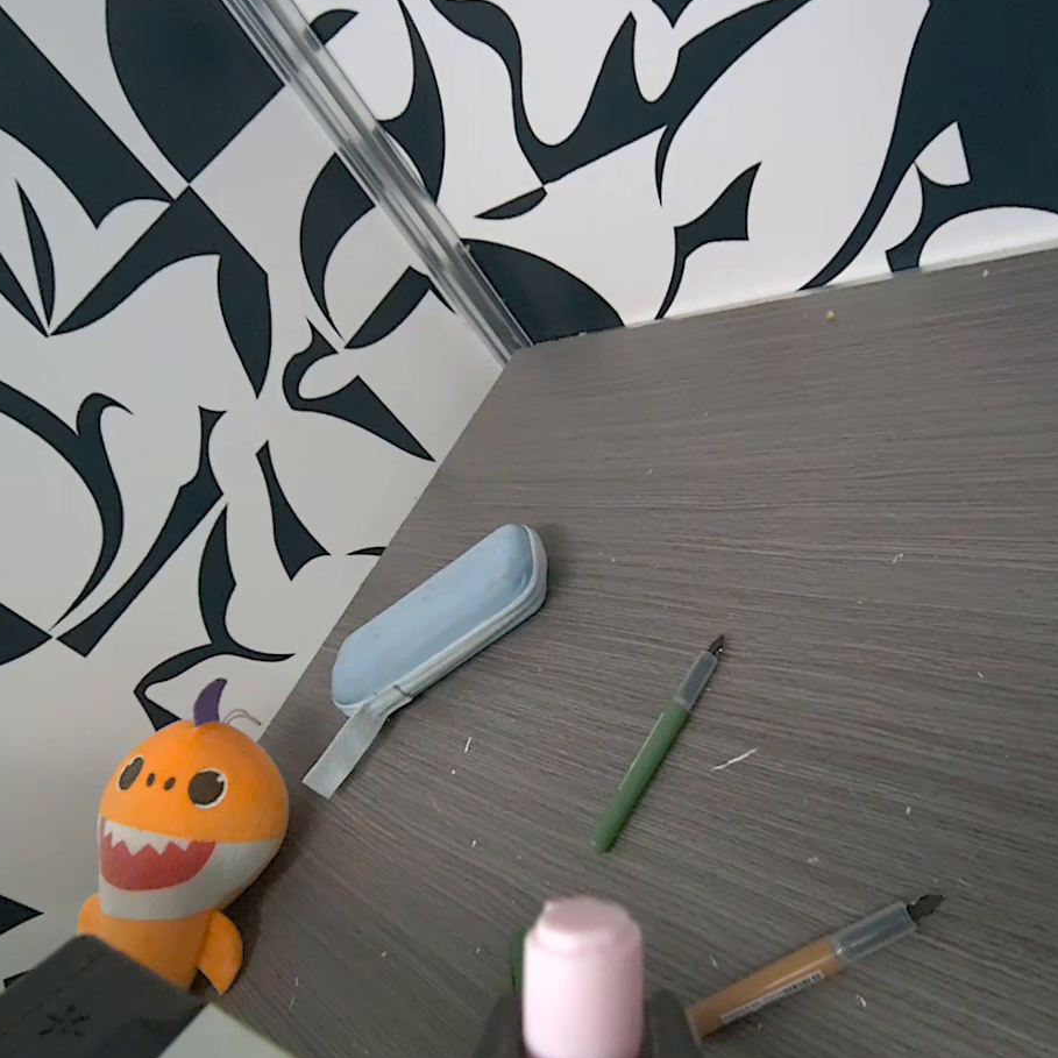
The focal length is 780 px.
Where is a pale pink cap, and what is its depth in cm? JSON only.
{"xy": [582, 944], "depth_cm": 8.7}
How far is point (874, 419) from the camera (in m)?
0.456
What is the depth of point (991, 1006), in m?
0.262
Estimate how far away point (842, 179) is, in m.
0.528
